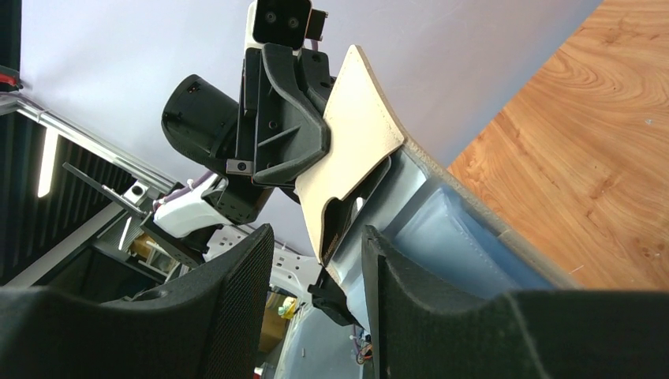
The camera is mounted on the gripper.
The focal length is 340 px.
### Estimate how far from the lens the cream leather located at (354, 134) is. [cm]
14.5

### So how far is the spot at (541, 24) from the cream leather located at (354, 134), in cm?
61.7

### Compare the depth of the spot at (622, 75) and the spot at (397, 122). Which is farther?
spot at (622, 75)

### What's the front-to-back distance from the spot at (540, 201) to the spot at (500, 28), relative to the camera, in cm?
17.3

### Please determine whether the spot at (61, 260) is closer to the camera than the spot at (475, 140). Reply YES or NO.
NO

